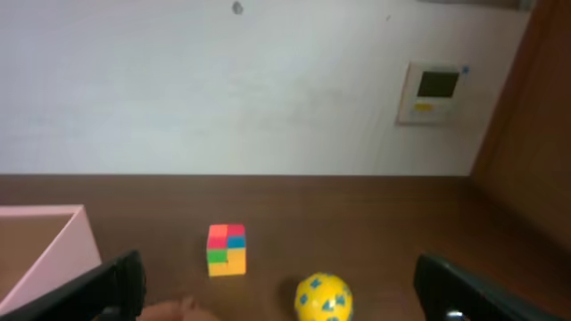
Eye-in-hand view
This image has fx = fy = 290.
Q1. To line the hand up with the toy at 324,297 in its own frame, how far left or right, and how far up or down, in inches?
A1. right by 1.7 inches / down by 7.4 inches

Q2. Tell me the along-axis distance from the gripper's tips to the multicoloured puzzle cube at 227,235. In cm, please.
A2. around 24.3 centimetres

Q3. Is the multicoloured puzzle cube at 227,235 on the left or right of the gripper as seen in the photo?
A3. left

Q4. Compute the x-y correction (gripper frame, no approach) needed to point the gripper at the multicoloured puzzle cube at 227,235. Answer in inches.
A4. left by 3.1 inches / down by 7.4 inches

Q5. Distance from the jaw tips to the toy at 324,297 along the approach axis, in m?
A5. around 0.145 metres

